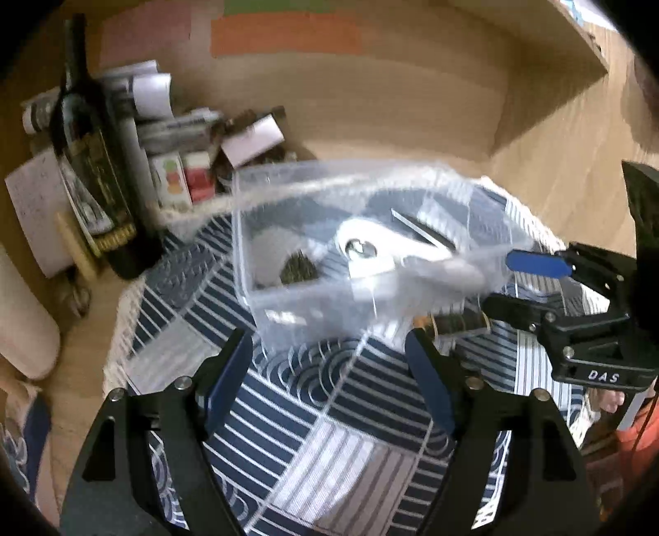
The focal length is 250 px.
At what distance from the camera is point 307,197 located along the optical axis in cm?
31.5

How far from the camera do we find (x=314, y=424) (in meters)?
0.14

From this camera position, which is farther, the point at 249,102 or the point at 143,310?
the point at 249,102

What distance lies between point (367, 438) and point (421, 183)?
0.30 metres

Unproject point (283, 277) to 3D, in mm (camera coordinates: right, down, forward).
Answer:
(-39, 10, 216)

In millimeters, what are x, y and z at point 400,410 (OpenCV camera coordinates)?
(50, 100, 151)

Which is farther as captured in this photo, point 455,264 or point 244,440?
point 455,264

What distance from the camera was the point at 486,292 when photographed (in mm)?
230

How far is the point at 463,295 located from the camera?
8.29 inches

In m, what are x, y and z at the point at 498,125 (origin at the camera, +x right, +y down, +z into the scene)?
(0.345, -0.286, 0.368)

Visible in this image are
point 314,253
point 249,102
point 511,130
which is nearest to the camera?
point 314,253

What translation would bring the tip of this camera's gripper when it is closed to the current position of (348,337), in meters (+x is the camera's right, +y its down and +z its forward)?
(0.015, 0.019, 0.058)

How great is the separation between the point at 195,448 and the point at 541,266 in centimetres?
22.8

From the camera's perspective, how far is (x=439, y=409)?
0.07 meters

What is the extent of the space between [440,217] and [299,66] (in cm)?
28.2

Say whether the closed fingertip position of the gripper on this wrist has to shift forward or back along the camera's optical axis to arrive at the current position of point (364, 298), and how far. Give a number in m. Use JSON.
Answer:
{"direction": "forward", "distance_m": 0.024}

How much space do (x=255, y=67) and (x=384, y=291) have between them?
1.060 ft

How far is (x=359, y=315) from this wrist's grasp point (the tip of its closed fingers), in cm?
4.5

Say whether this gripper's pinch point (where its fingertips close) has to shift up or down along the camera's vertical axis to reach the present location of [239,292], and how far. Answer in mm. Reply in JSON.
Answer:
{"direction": "up", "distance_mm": 22}

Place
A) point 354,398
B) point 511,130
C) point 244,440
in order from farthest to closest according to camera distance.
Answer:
point 511,130, point 354,398, point 244,440

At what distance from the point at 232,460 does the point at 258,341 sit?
0.302 feet

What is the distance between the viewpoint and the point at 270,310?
134 millimetres

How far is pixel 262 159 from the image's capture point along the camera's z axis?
0.28 m

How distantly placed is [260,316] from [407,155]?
389 millimetres

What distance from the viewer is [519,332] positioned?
19.6 cm

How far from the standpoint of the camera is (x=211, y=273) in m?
0.22

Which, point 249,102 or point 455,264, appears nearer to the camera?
point 455,264
